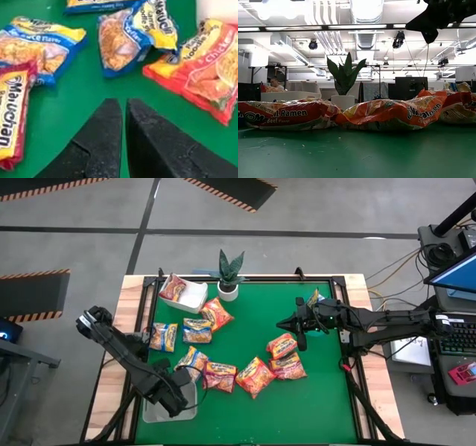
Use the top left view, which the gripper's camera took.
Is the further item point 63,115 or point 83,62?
point 83,62

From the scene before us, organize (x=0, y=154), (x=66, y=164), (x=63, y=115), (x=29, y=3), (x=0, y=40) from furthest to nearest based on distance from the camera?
(x=29, y=3), (x=0, y=40), (x=63, y=115), (x=0, y=154), (x=66, y=164)

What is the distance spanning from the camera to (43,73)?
0.437 meters

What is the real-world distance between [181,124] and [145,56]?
4.82 inches

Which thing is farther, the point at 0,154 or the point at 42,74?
the point at 42,74

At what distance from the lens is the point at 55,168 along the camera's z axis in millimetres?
66

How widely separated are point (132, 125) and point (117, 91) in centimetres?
34.9

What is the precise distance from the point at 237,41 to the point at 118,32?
146 mm

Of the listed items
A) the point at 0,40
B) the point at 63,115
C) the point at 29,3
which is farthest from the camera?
the point at 29,3

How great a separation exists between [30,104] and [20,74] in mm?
38

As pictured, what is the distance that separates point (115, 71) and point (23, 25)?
15.7cm

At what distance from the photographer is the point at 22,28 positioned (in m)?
0.483

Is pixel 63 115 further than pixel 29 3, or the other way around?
pixel 29 3

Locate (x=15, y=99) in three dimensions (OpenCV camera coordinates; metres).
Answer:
(-0.114, 0.012, 0.388)

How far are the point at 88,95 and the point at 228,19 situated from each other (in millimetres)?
203

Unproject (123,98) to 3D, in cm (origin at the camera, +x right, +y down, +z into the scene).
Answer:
(0.5, 1.1, 42.9)

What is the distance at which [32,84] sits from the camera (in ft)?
1.410

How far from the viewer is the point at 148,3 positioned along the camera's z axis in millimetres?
487

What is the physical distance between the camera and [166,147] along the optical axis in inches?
2.96

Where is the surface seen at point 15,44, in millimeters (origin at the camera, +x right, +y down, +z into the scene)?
(-135, -58, 454)

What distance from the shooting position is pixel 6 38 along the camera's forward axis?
466 millimetres

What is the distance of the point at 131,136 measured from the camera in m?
0.090

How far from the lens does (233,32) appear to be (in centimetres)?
43.4
